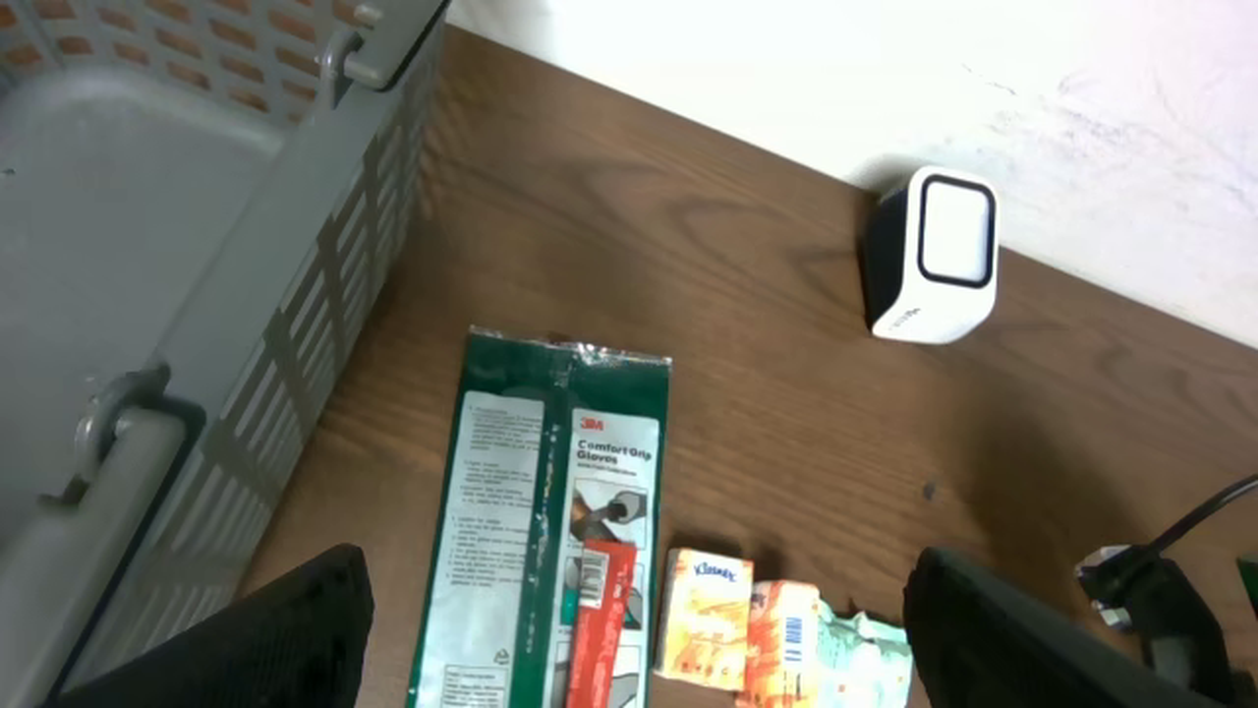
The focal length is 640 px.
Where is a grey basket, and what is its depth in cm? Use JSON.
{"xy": [211, 120], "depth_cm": 40.9}
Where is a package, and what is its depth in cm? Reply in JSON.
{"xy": [561, 410], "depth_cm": 42.3}
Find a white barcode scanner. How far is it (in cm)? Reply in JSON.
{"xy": [932, 244], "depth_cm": 49.0}
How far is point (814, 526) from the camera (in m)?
0.456
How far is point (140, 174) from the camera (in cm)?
38.5
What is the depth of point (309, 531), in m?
0.361
